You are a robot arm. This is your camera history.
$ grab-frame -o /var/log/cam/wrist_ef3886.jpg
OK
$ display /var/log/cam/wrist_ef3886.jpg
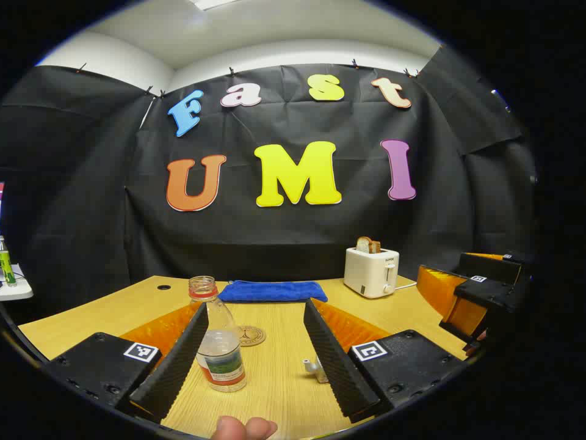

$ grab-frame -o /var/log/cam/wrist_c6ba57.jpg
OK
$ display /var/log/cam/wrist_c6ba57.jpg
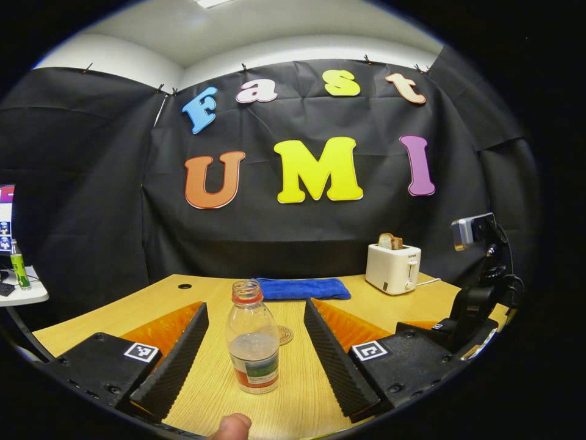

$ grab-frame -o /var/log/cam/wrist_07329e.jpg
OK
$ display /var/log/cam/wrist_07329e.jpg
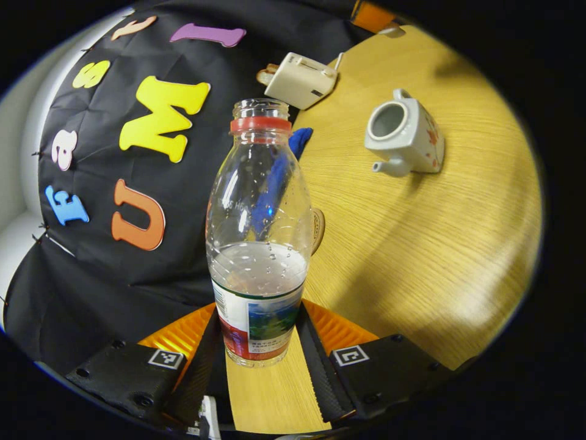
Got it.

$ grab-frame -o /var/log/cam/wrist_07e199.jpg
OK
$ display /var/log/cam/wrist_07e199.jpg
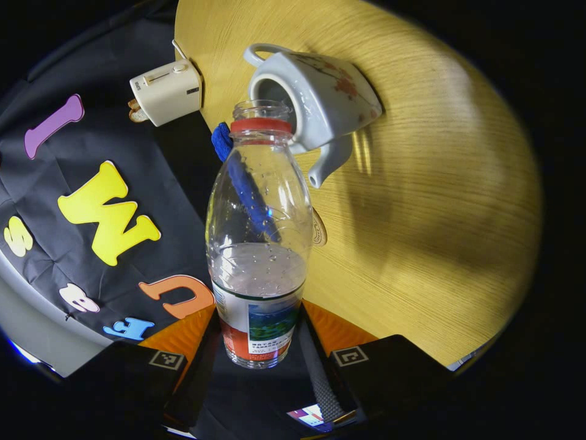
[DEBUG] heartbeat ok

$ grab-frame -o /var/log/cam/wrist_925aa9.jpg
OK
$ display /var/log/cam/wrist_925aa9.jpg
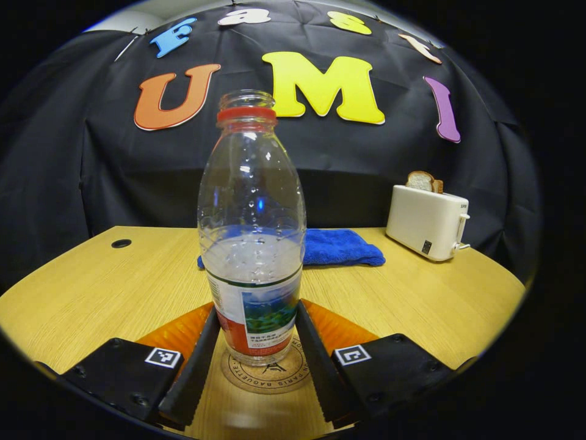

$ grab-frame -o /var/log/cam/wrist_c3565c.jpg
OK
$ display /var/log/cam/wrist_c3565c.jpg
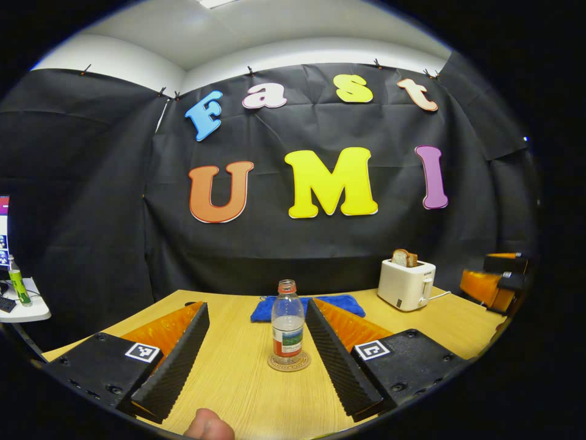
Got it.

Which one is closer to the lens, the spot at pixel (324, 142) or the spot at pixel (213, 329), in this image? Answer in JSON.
{"result": "spot at pixel (213, 329)"}

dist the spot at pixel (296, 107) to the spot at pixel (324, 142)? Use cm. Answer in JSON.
{"result_cm": 24.5}

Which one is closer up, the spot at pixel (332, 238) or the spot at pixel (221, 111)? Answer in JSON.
{"result": "spot at pixel (332, 238)"}

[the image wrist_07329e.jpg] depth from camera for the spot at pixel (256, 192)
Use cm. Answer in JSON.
{"result_cm": 8.6}

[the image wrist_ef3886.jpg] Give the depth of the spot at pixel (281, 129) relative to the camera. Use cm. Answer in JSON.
{"result_cm": 76.8}

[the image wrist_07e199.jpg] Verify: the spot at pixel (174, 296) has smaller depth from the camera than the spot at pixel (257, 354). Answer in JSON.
{"result": false}

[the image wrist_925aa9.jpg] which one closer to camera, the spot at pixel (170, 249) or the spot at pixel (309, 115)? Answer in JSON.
{"result": "spot at pixel (170, 249)"}

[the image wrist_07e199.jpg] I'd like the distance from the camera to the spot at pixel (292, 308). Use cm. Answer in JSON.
{"result_cm": 10.7}

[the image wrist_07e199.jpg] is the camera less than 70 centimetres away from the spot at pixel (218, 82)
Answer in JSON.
{"result": true}

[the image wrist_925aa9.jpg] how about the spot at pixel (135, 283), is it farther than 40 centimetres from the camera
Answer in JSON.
{"result": false}

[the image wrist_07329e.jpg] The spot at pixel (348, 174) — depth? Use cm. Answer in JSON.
{"result_cm": 27.8}

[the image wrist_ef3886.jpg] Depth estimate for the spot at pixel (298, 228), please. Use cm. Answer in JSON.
{"result_cm": 72.1}

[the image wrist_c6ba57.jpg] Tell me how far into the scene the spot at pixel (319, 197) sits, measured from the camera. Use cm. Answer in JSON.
{"result_cm": 73.1}

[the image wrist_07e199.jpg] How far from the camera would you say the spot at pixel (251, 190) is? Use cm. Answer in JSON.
{"result_cm": 8.4}

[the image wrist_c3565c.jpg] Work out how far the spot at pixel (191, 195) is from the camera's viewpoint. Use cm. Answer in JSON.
{"result_cm": 74.6}

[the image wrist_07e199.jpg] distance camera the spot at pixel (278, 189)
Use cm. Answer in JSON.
{"result_cm": 8.8}

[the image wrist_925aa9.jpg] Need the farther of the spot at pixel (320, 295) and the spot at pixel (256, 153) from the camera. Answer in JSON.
{"result": "spot at pixel (320, 295)"}

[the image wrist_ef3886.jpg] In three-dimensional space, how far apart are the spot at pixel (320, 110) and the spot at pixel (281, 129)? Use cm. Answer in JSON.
{"result_cm": 22.7}

